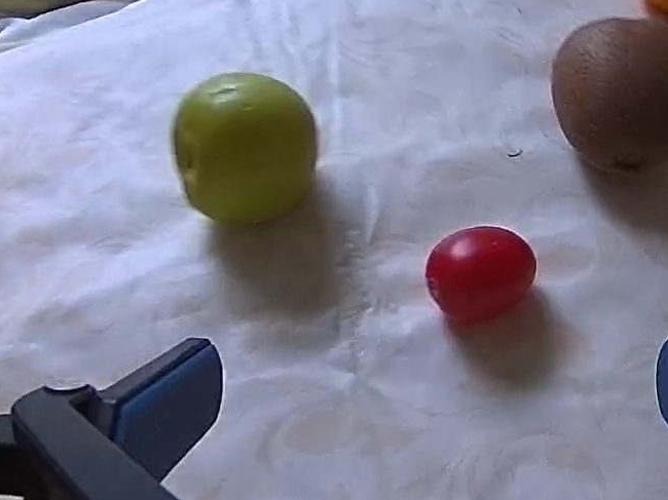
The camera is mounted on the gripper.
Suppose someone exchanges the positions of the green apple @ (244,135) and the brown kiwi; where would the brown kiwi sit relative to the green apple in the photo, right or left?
Left.

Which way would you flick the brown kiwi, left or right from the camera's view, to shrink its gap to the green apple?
Left.

